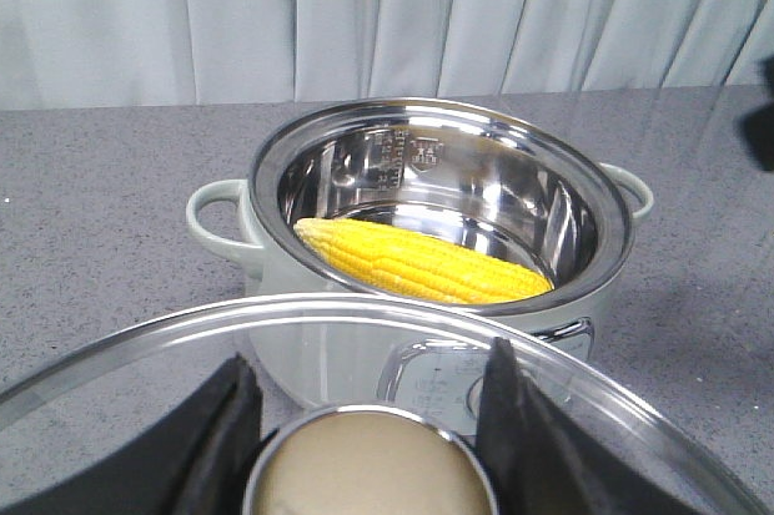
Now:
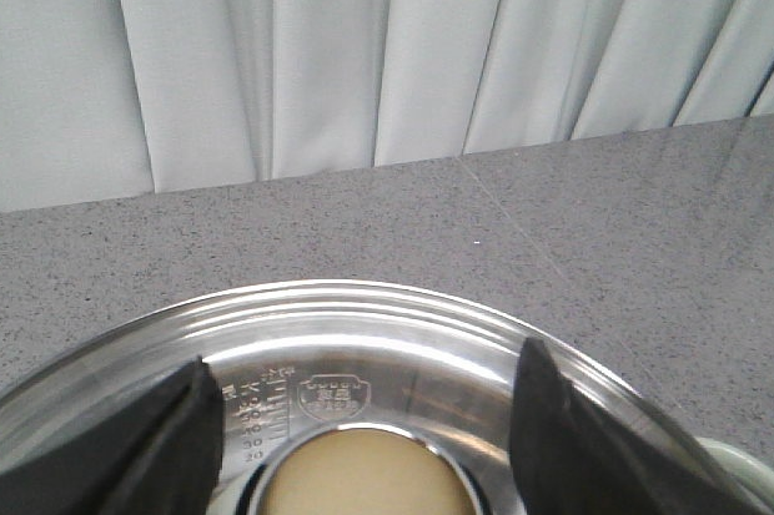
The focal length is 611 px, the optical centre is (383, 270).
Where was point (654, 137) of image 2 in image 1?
[647, 95]
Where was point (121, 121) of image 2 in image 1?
[284, 49]
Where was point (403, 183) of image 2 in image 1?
hidden
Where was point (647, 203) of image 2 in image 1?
[629, 131]
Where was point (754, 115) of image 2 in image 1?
[728, 84]
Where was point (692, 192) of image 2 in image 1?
[664, 127]
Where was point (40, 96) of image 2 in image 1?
[242, 29]
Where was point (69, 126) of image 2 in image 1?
[254, 50]
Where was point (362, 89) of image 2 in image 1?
[434, 40]
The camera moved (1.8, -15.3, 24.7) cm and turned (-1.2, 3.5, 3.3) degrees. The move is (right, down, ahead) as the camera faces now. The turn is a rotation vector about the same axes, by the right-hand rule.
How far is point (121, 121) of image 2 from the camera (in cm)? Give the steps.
Match in image 1: (284, 49)
Lens distortion: small
With the camera's turn undone = (284, 49) rotated by (1.2, -3.5, -3.3) degrees = (231, 39)
Shift in x = 231 - 121 = 110 px
Pixels from centre = 231 - 383 = -152 px
Depth = (focal length × move right - pixels from centre × move ahead) / shift = (611 × 1.8 - (-152) × 24.7) / 110 = (1099.8 - (-3754.4)) / 110 = 4854.2 / 110 = 44.1 cm
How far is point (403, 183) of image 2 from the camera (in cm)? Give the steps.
Match in image 1: hidden, so can't triangulate
Depth ≈ 54.4 cm
